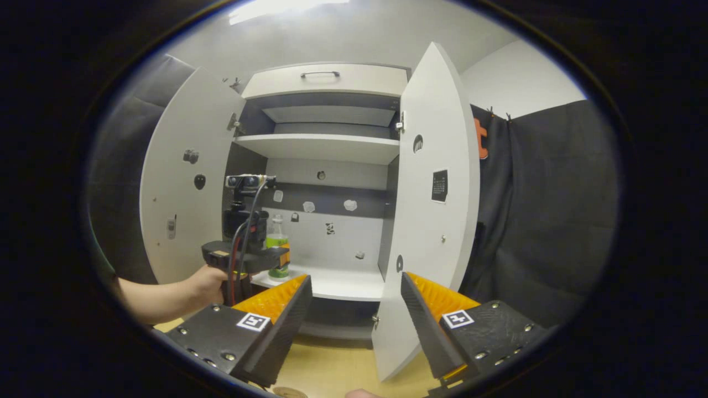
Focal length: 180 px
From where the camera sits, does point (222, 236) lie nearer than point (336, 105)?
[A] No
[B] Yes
B
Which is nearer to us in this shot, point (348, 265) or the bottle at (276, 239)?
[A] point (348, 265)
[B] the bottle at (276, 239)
B
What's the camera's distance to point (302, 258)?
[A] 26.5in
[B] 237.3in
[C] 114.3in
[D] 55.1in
A
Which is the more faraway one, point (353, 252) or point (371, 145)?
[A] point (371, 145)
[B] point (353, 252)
B
